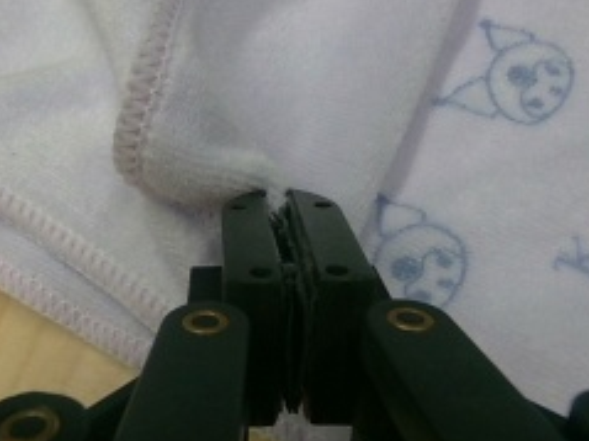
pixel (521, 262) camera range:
0.108 meters.
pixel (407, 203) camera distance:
0.117 meters.
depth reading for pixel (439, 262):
0.109 meters.
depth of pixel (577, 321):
0.104 meters.
